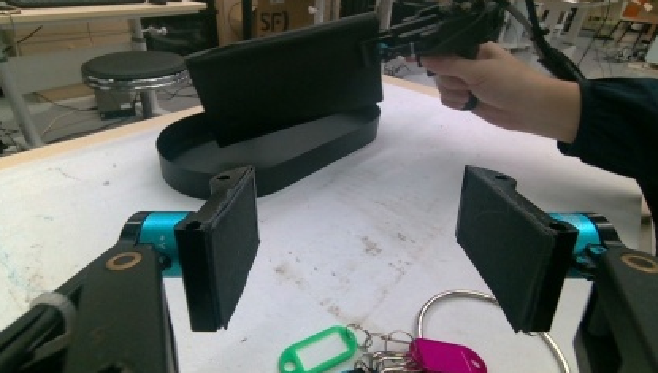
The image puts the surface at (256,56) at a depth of 13 in.
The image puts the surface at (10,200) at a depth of 12 in.
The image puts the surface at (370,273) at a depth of 10 in.
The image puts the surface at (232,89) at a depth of 14 in.
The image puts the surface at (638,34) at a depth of 158 in.
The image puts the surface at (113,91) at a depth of 40 in.
